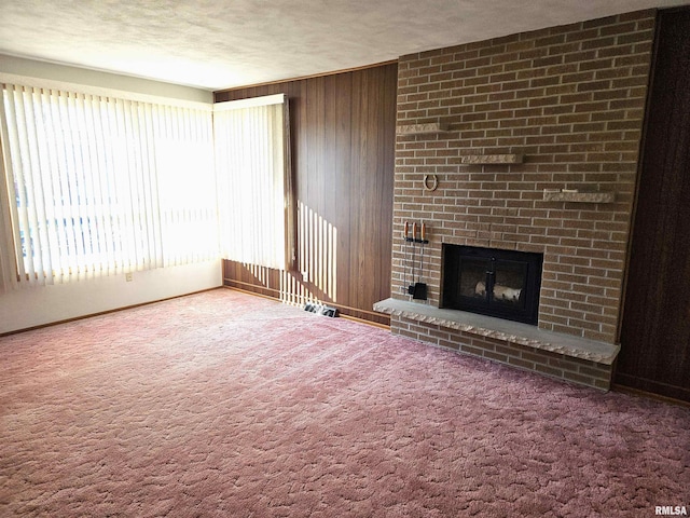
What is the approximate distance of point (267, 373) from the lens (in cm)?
331

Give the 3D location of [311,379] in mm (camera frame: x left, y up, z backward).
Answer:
(256, -904, -3230)

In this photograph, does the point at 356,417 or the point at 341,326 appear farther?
the point at 341,326

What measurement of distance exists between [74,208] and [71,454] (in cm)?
280

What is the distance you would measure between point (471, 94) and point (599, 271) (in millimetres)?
1680

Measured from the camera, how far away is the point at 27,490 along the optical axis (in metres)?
2.08

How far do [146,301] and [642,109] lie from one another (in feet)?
16.8

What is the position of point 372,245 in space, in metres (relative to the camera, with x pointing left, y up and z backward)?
(-0.28, 0.14, -4.40)

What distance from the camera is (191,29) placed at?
3.09m

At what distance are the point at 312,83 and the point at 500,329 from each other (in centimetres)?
319

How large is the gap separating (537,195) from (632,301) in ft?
3.24

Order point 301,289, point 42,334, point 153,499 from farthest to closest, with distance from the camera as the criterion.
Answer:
1. point 301,289
2. point 42,334
3. point 153,499

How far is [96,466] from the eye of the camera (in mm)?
2244

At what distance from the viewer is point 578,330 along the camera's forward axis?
3.14 metres

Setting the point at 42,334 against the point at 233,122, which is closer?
the point at 42,334

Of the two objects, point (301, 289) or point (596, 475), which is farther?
point (301, 289)

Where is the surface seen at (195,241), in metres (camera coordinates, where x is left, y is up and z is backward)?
(1.93, 0.23, -5.54)

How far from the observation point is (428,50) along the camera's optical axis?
3633 millimetres

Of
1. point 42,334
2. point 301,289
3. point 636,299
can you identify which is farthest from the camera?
point 301,289

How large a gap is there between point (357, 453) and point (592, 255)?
2.12 m

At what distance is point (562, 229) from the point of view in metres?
3.14

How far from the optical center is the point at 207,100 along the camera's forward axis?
5.52m

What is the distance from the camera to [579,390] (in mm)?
3086
